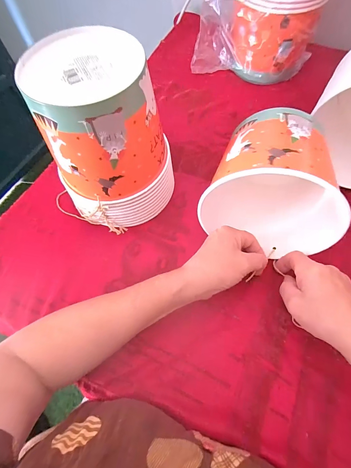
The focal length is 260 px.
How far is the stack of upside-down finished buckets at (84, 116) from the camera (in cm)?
34.7
